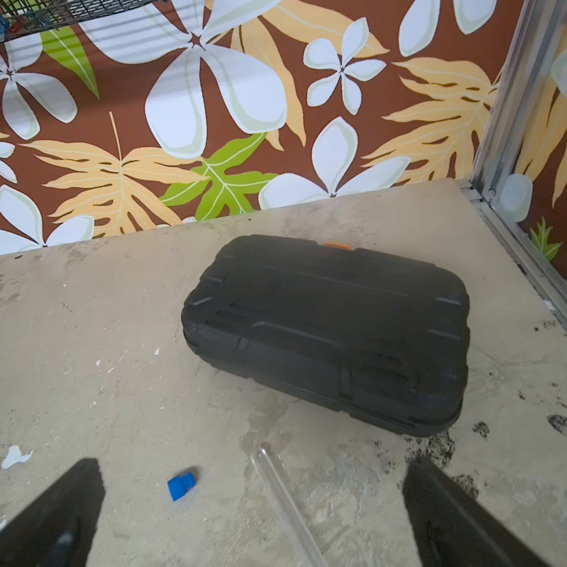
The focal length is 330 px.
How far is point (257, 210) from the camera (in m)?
0.54
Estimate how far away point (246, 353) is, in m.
0.29
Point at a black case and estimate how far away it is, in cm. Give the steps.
Pixel: (343, 327)
Endpoints: (187, 297), (465, 359)
Span in the image = sqrt((465 - 187)^2 + (359 - 297)^2) = 285 px
Real span: about 23.9 cm
Depth = focal length * real span / span in the image = 330 * 23.9 / 285 = 27.7 cm
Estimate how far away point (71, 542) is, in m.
0.08
